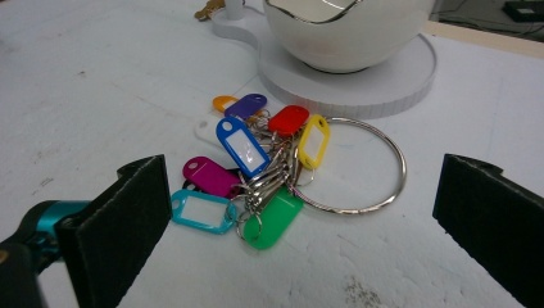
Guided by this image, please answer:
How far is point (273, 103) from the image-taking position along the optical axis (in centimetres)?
24.4

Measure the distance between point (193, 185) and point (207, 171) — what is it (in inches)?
0.53

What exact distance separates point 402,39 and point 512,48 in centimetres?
18.9

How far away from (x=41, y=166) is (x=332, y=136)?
0.736 feet

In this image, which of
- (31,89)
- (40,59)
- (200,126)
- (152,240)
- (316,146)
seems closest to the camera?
(152,240)

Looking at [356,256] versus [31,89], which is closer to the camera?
[356,256]

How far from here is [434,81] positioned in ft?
0.84

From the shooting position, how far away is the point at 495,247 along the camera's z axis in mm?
72

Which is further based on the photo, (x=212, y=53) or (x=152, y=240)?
(x=212, y=53)

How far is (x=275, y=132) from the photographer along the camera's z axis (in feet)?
0.64

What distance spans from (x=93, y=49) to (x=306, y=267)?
34.2cm

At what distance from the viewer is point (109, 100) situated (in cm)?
26.0

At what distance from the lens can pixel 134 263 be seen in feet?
0.23

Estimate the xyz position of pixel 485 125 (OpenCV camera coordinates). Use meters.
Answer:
(0.167, -0.022, 0.216)

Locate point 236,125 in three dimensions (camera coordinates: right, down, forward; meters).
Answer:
(-0.024, -0.019, 0.191)

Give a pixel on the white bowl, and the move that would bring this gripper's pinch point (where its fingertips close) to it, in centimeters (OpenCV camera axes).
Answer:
(347, 31), offset (4.2, -8.9, 7.5)

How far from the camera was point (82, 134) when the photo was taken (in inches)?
9.17

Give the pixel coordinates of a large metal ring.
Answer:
(359,168)

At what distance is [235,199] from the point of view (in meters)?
0.18
